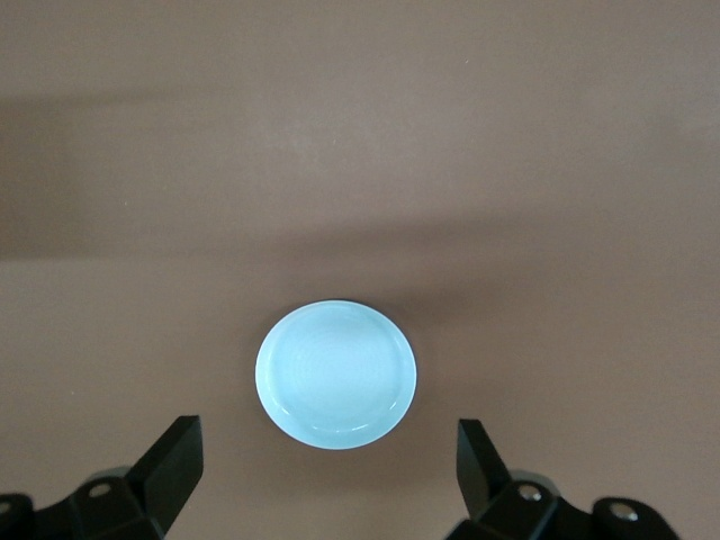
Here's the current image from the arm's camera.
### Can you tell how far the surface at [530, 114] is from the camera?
The depth is 45.7 cm.

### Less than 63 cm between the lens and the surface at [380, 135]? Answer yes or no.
Yes

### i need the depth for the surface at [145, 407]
52.8 cm, roughly.

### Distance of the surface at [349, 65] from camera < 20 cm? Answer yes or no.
No

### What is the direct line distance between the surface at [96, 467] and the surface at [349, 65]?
I'd say 57.1 cm.

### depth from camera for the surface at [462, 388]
The camera is 51.8 cm from the surface at [462, 388].

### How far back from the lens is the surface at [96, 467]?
I'd estimate 54.4 cm.

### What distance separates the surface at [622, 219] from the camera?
It's roughly 47.7 cm from the lens.

